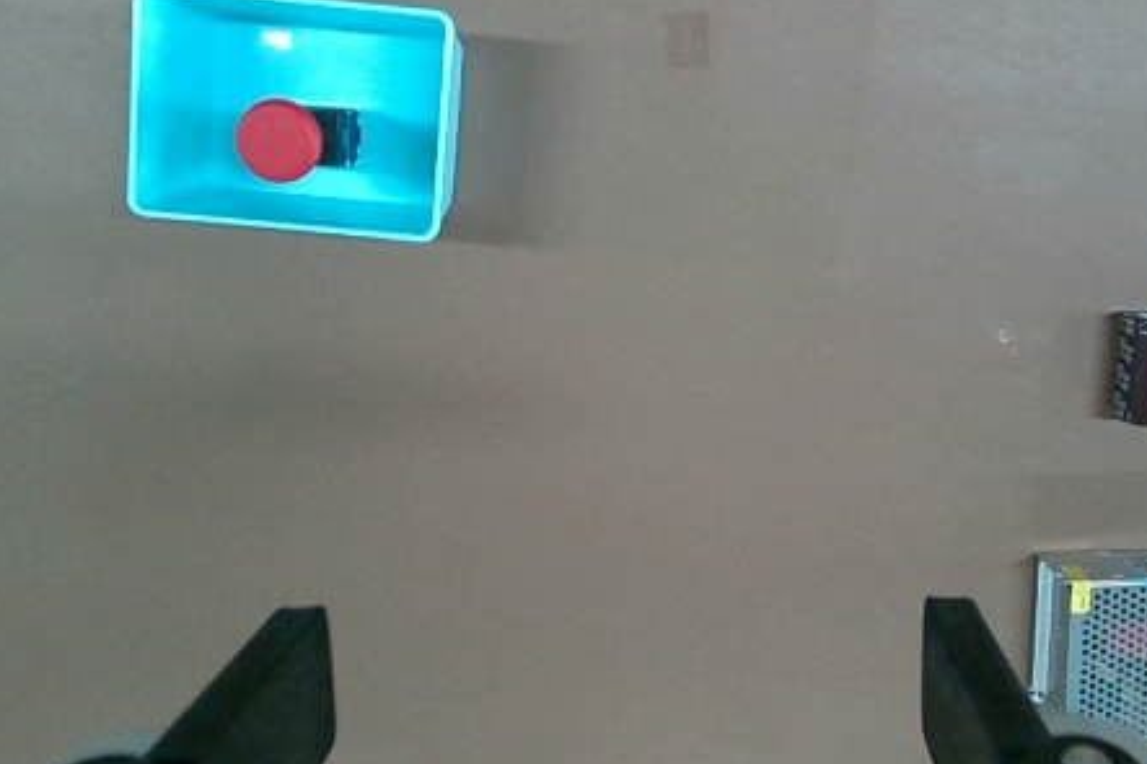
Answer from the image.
Tell me the width of the red button @ (278, 138) in the real world.
=> 3.8 cm.
depth from camera for the red button @ (278, 138)
=> 45.5 cm.
